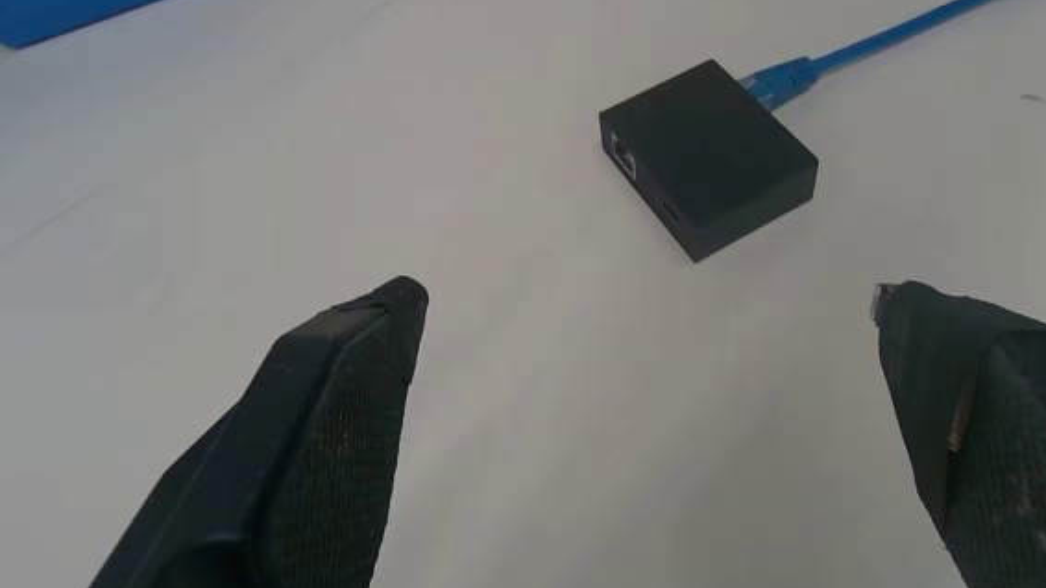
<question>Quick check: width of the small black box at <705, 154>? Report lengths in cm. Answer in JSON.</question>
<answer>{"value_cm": 4.9}</answer>
